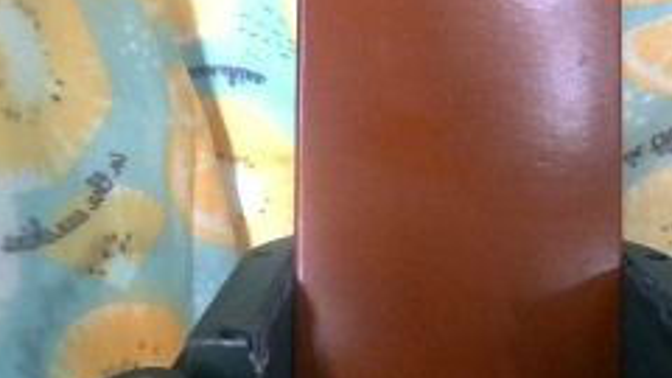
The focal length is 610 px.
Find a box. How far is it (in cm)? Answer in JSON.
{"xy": [457, 225], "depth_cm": 8.8}
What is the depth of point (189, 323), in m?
0.15
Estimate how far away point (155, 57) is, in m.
0.14
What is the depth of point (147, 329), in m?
0.14
